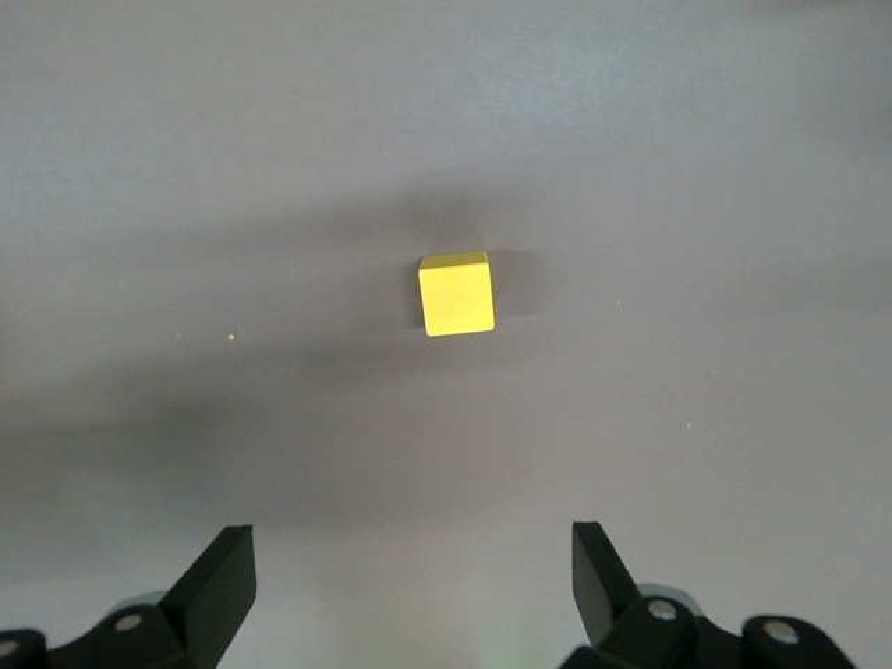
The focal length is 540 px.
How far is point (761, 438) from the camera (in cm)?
45.9
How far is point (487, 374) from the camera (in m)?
0.447
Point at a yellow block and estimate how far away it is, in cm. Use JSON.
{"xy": [456, 296], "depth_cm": 38.3}
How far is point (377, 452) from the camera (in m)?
0.475
